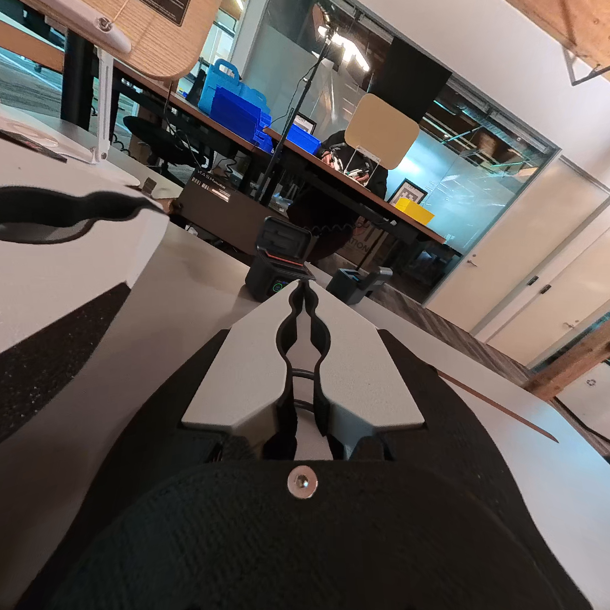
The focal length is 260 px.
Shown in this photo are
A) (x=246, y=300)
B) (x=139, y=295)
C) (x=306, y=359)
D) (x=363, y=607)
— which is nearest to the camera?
(x=363, y=607)

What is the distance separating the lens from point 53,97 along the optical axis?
301.1cm

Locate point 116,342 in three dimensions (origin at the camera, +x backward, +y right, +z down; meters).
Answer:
(-0.176, -0.130, 0.025)

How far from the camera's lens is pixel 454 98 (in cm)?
302.3

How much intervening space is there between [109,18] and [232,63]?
379.4cm

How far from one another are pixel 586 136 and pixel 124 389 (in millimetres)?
4779

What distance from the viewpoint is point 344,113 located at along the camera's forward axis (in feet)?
10.480

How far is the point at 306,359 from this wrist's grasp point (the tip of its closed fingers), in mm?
137

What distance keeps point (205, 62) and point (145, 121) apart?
7.565ft

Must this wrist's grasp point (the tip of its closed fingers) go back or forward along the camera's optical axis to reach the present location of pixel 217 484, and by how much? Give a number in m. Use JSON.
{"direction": "back", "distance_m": 0.103}

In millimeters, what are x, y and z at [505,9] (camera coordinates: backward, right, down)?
(-2594, 2033, -2993)

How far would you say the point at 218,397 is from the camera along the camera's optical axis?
0.071 meters

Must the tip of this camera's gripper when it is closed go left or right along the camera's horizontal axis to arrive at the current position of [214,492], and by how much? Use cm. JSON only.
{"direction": "left", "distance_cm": 1.7}

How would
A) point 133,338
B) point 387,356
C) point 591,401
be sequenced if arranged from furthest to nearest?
point 591,401 > point 133,338 > point 387,356

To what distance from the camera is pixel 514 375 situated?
3487 millimetres

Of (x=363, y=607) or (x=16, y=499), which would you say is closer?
(x=363, y=607)

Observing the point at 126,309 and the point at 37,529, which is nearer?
the point at 37,529

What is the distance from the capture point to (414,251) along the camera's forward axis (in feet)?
12.544

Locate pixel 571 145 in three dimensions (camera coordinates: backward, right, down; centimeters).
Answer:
(-298.6, 311.1, -185.9)

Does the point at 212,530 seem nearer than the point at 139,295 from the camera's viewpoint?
Yes

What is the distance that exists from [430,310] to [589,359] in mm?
1770

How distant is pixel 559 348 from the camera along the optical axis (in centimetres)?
407.6

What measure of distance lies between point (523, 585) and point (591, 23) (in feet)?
15.234

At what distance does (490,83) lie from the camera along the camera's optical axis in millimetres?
2840

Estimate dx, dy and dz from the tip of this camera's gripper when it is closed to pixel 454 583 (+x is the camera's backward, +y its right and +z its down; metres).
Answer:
(0.115, 0.023, 0.056)

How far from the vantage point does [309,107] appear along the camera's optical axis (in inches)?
125.56

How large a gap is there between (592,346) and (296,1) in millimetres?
4881
